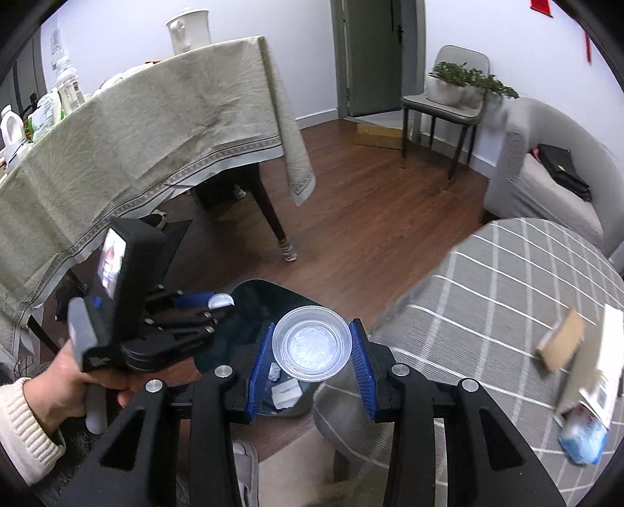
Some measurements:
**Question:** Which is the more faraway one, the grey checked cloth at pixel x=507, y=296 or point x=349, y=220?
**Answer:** point x=349, y=220

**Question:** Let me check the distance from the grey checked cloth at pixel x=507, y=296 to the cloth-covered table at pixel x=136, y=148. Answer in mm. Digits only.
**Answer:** 559

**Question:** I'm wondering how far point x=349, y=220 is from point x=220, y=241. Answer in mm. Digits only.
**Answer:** 561

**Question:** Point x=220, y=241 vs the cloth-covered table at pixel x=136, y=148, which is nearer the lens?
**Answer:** cloth-covered table at pixel x=136, y=148

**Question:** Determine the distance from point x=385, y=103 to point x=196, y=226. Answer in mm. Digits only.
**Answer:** 2330

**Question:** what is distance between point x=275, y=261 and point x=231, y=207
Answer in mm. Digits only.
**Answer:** 466

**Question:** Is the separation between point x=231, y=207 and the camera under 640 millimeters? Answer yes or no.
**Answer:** no

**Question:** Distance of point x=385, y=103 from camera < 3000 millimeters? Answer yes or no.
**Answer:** yes

